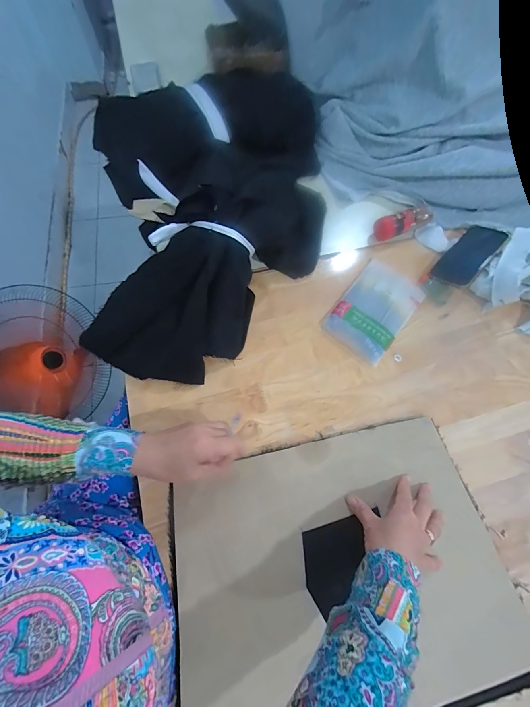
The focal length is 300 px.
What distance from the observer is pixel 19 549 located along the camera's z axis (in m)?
0.198

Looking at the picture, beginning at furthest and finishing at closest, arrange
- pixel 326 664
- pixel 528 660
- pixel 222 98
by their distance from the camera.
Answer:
pixel 222 98, pixel 528 660, pixel 326 664

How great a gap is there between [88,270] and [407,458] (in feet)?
4.986

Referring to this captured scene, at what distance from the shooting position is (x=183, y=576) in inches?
14.88

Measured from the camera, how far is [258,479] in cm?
43.1

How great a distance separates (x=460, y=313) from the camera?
0.549m

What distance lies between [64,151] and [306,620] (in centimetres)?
212.7

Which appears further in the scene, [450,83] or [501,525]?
[450,83]

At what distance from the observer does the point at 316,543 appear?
0.399 m

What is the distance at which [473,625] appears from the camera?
37.8 centimetres

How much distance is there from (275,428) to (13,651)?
1.113 feet

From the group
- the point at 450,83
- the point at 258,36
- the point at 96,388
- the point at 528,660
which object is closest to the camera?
the point at 528,660

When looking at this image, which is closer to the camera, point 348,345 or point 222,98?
point 348,345

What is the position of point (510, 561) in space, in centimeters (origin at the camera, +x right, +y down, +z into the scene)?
(33.0, 28.0, 40.7)

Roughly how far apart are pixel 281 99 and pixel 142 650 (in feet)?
2.954

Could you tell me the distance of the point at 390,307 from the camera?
53.6 centimetres

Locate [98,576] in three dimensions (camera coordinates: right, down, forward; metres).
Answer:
(-0.126, 0.170, 0.225)

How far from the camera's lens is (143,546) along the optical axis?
37.5 cm

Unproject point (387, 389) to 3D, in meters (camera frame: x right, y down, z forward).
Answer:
(0.199, 0.060, 0.494)

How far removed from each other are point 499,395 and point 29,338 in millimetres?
1210

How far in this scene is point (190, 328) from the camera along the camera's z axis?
0.455 m

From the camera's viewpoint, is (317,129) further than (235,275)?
Yes

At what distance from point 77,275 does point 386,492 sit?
1508mm
